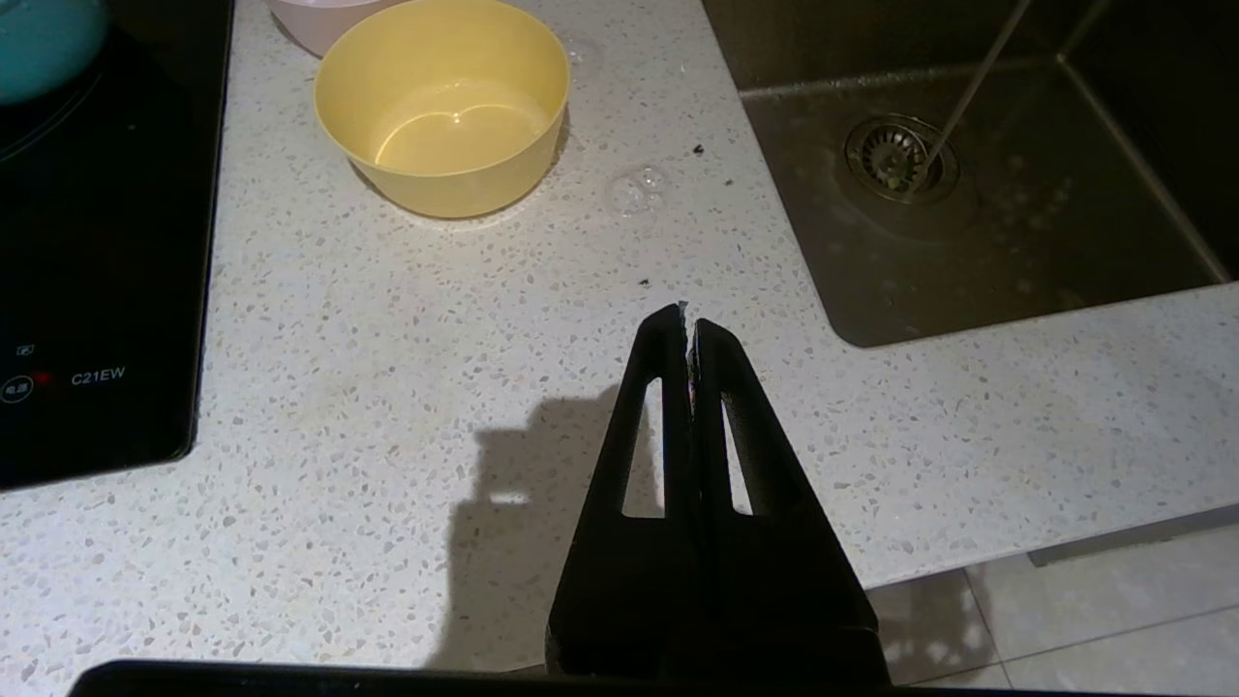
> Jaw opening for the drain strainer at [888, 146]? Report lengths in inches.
The estimated width of the drain strainer at [888, 146] is 4.6 inches.
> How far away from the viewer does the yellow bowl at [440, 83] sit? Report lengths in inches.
Along the camera's viewing axis, the yellow bowl at [440, 83] is 14.4 inches out.
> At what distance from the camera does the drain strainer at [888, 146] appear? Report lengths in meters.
The drain strainer at [888, 146] is at a depth of 0.653 meters.
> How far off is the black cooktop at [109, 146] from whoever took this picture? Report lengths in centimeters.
From the viewpoint of this photo, the black cooktop at [109, 146] is 33.3 centimeters away.
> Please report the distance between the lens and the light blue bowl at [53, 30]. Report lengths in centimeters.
The light blue bowl at [53, 30] has a depth from the camera of 33.1 centimeters.
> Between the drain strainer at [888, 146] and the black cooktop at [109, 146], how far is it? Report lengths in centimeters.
A string stretched from the black cooktop at [109, 146] to the drain strainer at [888, 146] would measure 64.4 centimeters.
